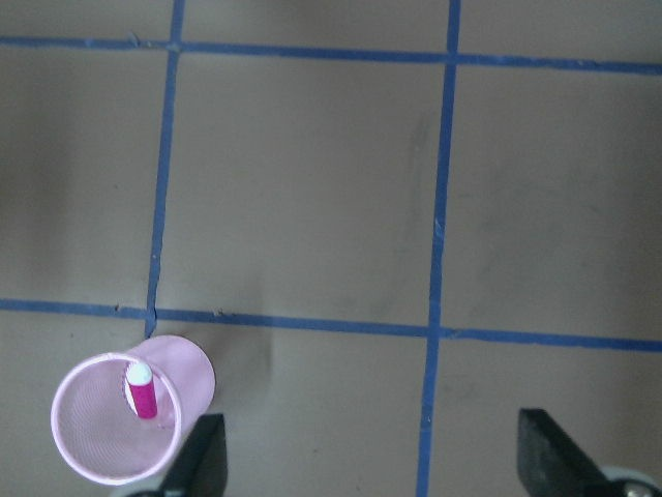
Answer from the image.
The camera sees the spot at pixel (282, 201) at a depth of forty-two centimetres.
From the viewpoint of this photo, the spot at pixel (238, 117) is forty-three centimetres away.
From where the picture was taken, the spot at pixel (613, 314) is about forty-one centimetres away.
